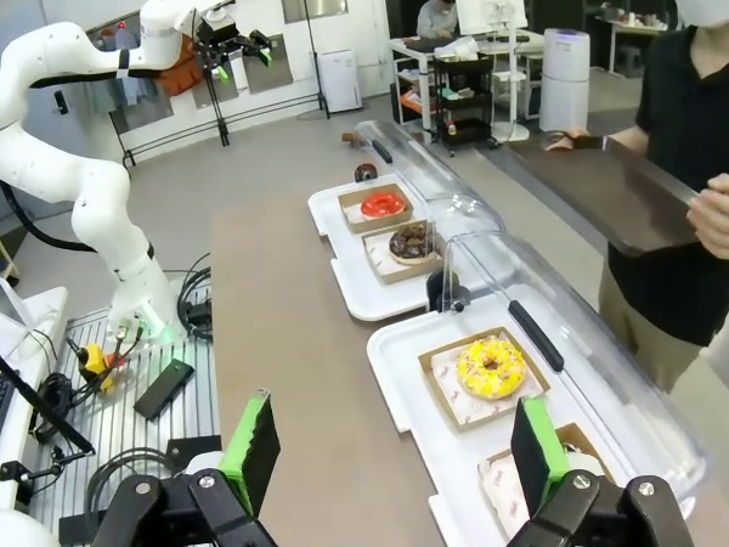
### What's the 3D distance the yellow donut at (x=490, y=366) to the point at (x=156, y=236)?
2.65 meters

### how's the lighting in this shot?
bright, even indoor light

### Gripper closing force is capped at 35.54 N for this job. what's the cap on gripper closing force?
It's capped at 35.54 N.

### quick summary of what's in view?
A gripper with green-edged fingers over a table with donuts in small boxes on white trays with clear covers, a person holding a dark tray on the right, and a white robot arm on the left.

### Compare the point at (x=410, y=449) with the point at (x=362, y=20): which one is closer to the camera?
the point at (x=410, y=449)

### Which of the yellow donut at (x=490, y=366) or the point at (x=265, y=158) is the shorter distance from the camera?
the yellow donut at (x=490, y=366)

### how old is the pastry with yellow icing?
Can't tell its age from a photo.

